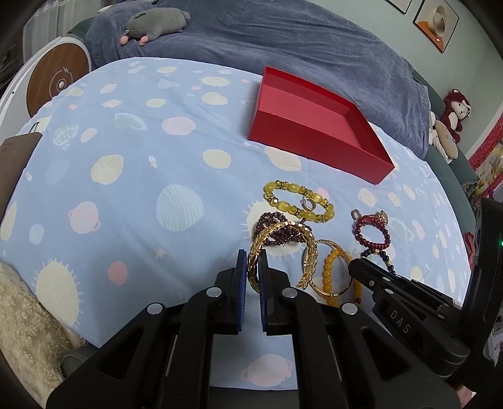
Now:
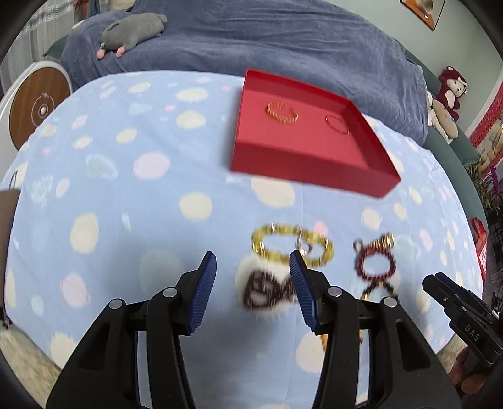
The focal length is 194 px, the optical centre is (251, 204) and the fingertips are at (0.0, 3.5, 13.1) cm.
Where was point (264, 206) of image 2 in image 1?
[276, 167]
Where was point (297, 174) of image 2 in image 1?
[305, 147]
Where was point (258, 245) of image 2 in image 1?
[269, 195]
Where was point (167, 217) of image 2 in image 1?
[190, 163]
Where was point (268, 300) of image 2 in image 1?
[277, 240]
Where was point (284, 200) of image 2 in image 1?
[293, 166]
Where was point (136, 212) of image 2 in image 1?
[162, 157]
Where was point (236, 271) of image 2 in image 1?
[248, 212]
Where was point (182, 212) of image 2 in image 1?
[204, 161]
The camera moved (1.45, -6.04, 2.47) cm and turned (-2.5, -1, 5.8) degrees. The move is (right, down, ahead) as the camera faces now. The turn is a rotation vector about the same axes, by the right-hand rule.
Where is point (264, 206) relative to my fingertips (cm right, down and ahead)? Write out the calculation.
Same point in image 1: (276, 167)
Lens distortion: small
Corrected for the turn = (276, 167) rotated by (2.5, 1, -5.8) degrees = (275, 156)
Shift in y = 156 - 206 = -50 px
Pixels from centre = 156 - 204 = -48 px
Depth = (focal length * move down - pixels from centre * move ahead) / shift = (194 * (-6.04) - (-48) * 2.47) / (-50) = (-1171.76 - (-118.56)) / (-50) = -1053.2 / (-50) = 21.1 cm
Right of the camera = (x - centre x) * depth / focal length = (264 - 251) * 21.1 / 194 = 1.4 cm
Down from the camera = (y - centre y) * depth / focal length = (206 - 204) * 21.1 / 194 = 0.2 cm
From the fingertips = (right, down, depth) - fingertips = (1.4, 0.2, 21.1) - (0.0, 3.5, 13.1) = (1.4, -3.3, 8.0) cm
Between the fingers? no
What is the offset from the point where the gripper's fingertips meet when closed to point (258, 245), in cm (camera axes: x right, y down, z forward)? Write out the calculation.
Same point in image 1: (269, 195)
Lens distortion: small
Corrected for the turn = (269, 195) rotated by (2.5, 1, -5.8) degrees = (271, 185)
Shift in y = 185 - 245 = -60 px
Pixels from centre = 185 - 204 = -19 px
Depth = (focal length * move down - pixels from centre * move ahead) / shift = (194 * (-6.04) - (-19) * 2.47) / (-60) = (-1171.76 - (-46.93)) / (-60) = -1124.83 / (-60) = 18.7 cm
Right of the camera = (x - centre x) * depth / focal length = (258 - 251) * 18.7 / 194 = 0.7 cm
Down from the camera = (y - centre y) * depth / focal length = (245 - 204) * 18.7 / 194 = 4.0 cm
From the fingertips = (right, down, depth) - fingertips = (0.7, 4.0, 18.7) - (0.0, 3.5, 13.1) = (0.7, 0.5, 5.6) cm
Between the fingers? no
